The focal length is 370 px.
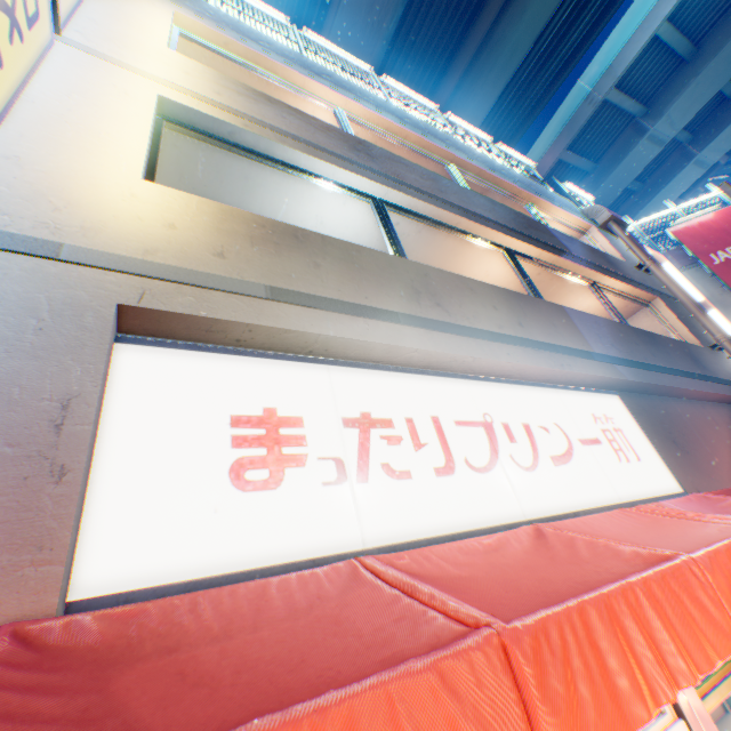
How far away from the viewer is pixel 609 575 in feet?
5.75

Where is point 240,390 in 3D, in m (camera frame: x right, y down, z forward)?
(-0.86, 0.17, 2.50)

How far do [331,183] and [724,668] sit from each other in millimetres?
6329

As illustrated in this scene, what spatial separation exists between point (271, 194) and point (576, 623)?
5264 millimetres

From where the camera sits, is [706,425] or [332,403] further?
[706,425]

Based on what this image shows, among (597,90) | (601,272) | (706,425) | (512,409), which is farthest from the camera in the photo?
(597,90)

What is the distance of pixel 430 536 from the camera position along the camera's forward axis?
8.29ft

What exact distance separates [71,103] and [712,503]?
681cm

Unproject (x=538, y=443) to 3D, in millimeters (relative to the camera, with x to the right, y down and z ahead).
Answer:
(1769, 800, 3736)

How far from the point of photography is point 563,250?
779 cm

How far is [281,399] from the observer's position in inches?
103

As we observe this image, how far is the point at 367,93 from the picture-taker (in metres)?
7.89

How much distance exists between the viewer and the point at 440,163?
27.2ft

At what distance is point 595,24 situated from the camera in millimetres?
19453

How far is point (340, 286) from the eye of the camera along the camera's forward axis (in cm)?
334

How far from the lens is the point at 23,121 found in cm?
269

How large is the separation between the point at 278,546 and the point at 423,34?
23.8 metres

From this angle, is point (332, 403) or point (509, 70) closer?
point (332, 403)

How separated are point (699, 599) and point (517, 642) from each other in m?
1.14

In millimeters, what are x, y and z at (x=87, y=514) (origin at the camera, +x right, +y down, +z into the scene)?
(-1319, 707, 1733)

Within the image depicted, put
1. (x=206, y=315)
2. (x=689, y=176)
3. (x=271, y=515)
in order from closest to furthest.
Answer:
(x=271, y=515) → (x=206, y=315) → (x=689, y=176)

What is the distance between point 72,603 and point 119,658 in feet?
2.17

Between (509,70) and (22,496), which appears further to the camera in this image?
(509,70)
